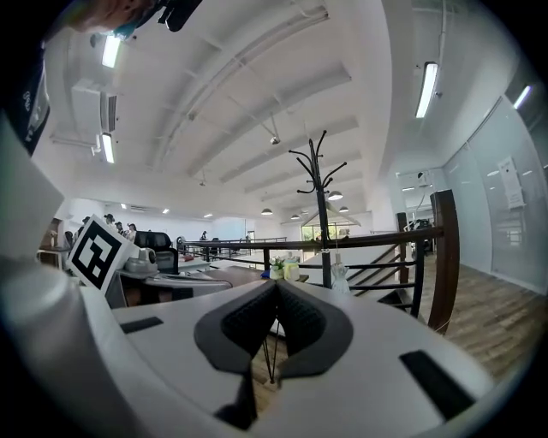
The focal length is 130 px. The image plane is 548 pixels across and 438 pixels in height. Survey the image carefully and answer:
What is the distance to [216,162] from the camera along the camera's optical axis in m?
3.93

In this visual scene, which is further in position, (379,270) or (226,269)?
(379,270)

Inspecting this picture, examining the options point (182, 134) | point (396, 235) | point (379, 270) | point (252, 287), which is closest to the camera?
point (252, 287)

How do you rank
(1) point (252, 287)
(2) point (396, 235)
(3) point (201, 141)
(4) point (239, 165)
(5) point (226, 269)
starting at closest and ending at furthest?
(1) point (252, 287) < (2) point (396, 235) < (5) point (226, 269) < (3) point (201, 141) < (4) point (239, 165)

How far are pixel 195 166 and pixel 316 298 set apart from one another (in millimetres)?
5062

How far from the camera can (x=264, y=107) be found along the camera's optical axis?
221.4cm

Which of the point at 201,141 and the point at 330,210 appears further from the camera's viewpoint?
the point at 201,141

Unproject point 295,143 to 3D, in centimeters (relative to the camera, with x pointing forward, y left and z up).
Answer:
(345.4, -57.0, 220.8)

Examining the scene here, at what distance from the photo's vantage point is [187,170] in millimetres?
3941

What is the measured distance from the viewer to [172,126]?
1982 mm

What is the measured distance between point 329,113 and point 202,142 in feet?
10.69

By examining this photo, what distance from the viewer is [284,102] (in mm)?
2041

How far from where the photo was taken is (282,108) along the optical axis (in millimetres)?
2135

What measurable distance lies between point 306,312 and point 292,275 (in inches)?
36.74

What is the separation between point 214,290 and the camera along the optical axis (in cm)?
13.1

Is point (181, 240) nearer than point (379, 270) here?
No

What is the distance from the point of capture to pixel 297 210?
6.25 meters

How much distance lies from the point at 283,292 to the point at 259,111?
3267 millimetres

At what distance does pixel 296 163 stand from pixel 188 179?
4.07 metres

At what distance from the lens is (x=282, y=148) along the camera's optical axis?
3.66 m

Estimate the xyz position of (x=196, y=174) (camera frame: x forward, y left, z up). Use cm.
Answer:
(425.8, 296.5, 163.8)

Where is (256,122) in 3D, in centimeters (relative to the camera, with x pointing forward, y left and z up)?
(247.5, 43.8, 213.1)

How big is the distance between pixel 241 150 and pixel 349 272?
163.20 inches
